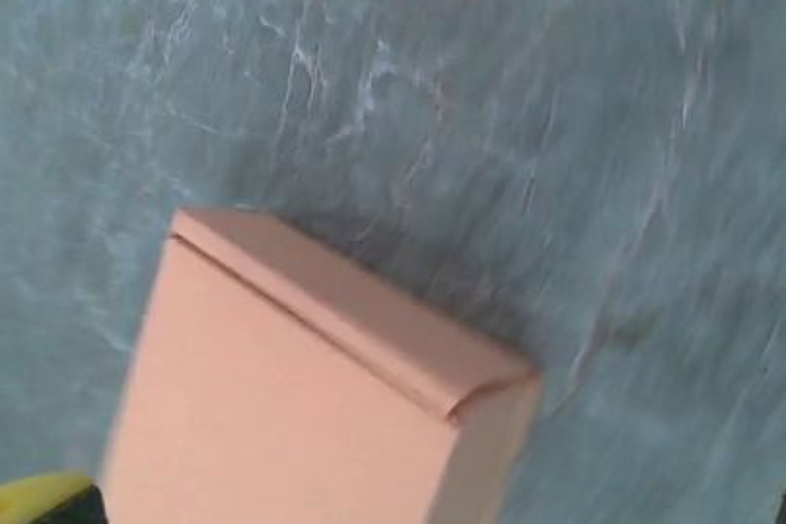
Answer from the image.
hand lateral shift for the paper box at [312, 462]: Left: 3.0 centimetres
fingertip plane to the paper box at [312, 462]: 7.1 centimetres
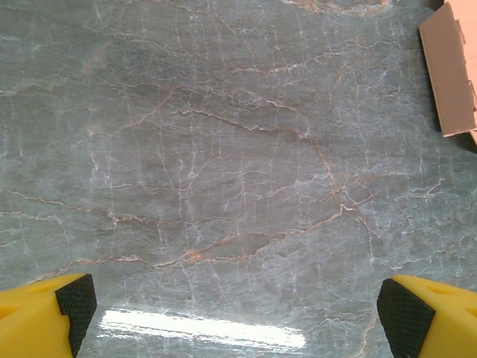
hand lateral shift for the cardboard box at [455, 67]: Right: 17.3 centimetres
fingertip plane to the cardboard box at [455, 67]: 18.3 centimetres
